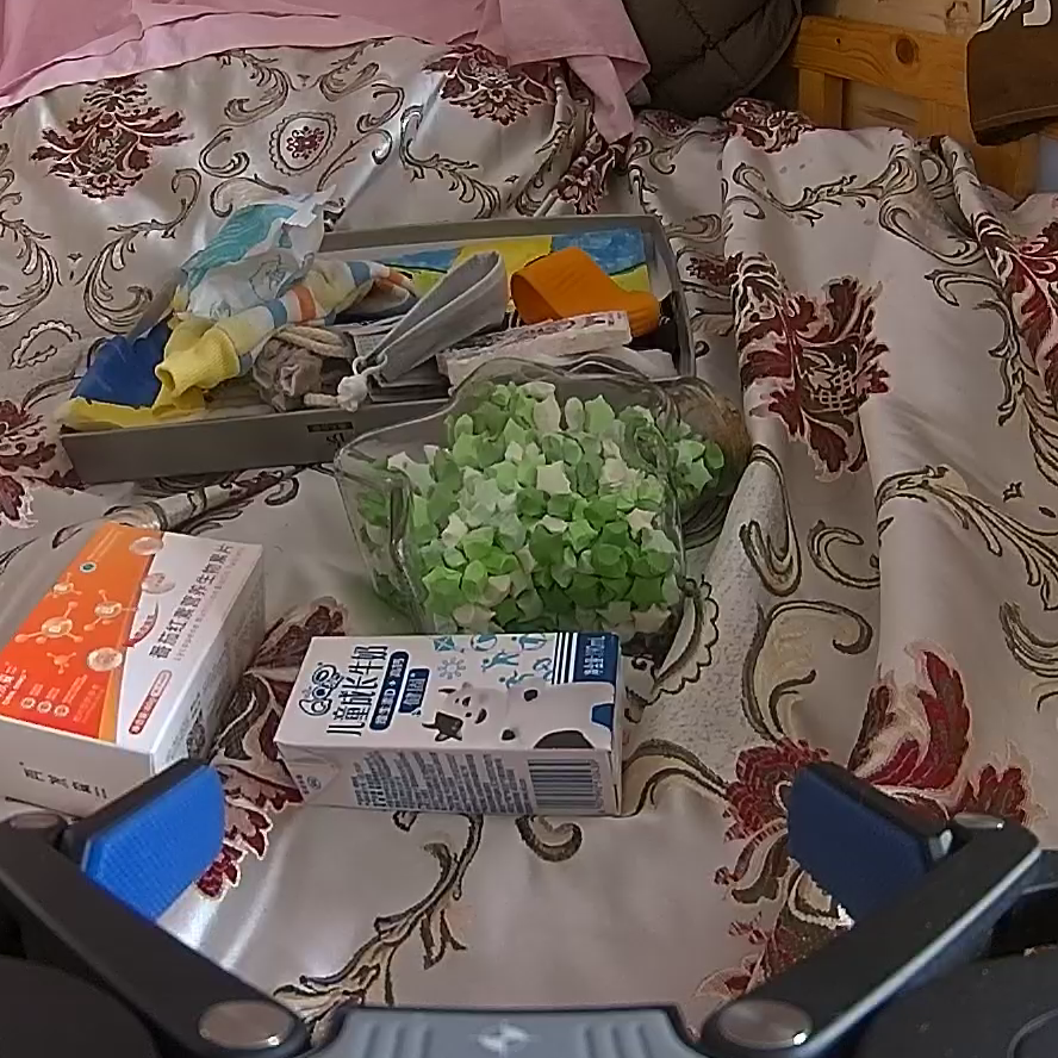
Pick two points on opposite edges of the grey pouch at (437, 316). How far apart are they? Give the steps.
Real span ≈ 8.8 cm
Edges: (353, 366), (506, 276)
Apparent span = √((506 - 353)² + (366 - 276)²) = 178 px
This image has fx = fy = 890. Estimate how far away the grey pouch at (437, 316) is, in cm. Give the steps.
Distance = focal length × real span / apparent span = 890 × 8.8 / 178 = 44.0 cm
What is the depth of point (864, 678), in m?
0.303
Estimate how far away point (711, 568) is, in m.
0.328
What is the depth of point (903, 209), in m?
0.441
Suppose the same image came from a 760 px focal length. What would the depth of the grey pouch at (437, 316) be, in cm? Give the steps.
Distance = focal length × real span / apparent span = 760 × 8.8 / 178 = 37.6 cm
